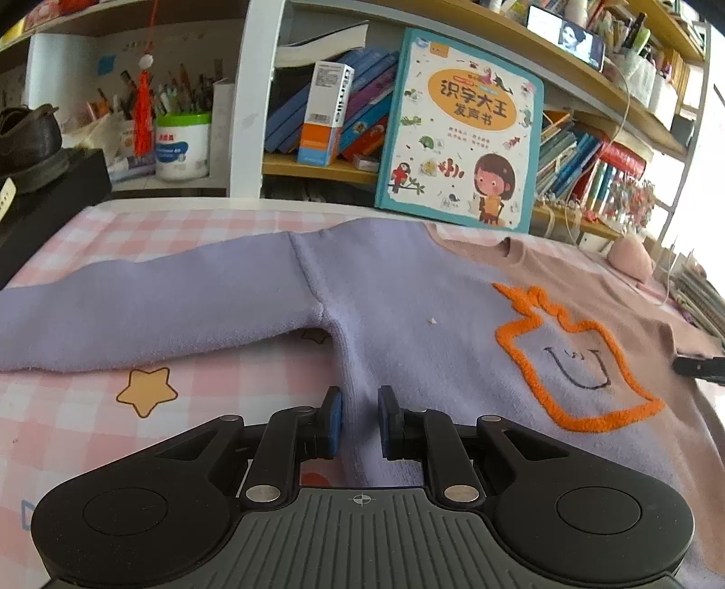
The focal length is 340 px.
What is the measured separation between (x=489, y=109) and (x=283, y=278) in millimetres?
407

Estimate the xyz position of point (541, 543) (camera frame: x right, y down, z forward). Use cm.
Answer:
(3.1, 4.0, 4.2)

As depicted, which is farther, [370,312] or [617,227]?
[617,227]

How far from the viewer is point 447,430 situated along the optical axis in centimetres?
8.7

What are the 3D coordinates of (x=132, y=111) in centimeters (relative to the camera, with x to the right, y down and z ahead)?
(-40.4, -35.1, 40.9)

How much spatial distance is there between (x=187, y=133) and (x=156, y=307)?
1.082 feet

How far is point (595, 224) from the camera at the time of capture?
588mm

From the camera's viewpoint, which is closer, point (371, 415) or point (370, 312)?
point (371, 415)

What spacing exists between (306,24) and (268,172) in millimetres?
373

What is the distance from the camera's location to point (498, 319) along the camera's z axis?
255 millimetres

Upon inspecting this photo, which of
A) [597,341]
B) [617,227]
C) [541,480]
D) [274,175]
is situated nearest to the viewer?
[541,480]

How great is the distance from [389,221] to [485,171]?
0.208 m

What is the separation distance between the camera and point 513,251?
1.278 ft

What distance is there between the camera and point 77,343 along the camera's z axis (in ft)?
0.513

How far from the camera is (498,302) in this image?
0.899 feet

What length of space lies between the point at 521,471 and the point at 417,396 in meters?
0.102

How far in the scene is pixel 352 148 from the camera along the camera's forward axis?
1.543ft

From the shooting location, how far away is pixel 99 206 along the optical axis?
32.5cm

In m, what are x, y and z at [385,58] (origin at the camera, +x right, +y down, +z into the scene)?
(0.032, -0.376, 0.398)

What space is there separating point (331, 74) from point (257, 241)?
9.98 inches

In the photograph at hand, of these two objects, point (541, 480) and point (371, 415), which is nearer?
point (541, 480)

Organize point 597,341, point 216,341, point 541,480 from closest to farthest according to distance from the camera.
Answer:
point 541,480 < point 216,341 < point 597,341

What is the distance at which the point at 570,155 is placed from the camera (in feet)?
1.761
